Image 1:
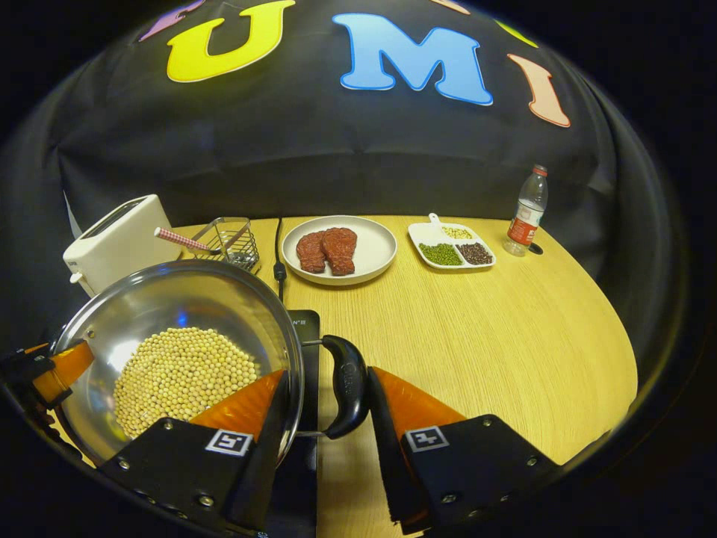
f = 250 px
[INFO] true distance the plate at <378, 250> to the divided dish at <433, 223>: 173 millimetres
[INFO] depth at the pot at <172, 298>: 200 millimetres
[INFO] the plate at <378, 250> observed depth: 437 millimetres
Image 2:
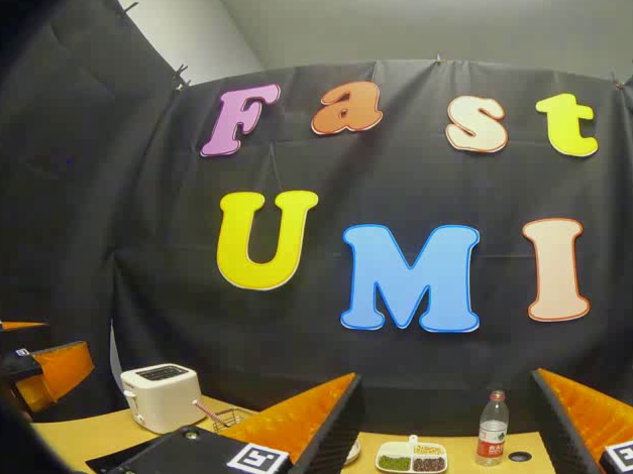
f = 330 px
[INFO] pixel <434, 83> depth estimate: 904 millimetres
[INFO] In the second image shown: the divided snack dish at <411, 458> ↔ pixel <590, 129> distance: 1181 millimetres
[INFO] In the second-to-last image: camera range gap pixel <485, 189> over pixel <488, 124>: 118 millimetres
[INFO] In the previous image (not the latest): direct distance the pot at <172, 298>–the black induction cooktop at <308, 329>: 158 millimetres
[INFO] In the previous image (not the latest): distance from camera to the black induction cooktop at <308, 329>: 234 millimetres
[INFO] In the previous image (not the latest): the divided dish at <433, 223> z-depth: 514 millimetres
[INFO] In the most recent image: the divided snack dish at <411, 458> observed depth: 552 millimetres
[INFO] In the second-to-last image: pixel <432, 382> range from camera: 241 millimetres
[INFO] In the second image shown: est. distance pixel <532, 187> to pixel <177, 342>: 1237 millimetres
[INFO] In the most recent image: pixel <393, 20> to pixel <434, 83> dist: 1652 millimetres
